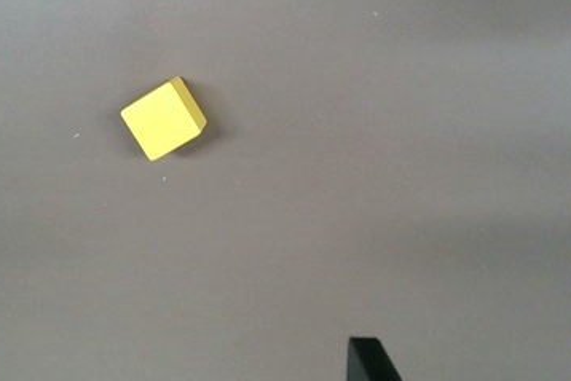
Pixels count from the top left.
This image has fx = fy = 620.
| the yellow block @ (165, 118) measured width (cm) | 5.4 |
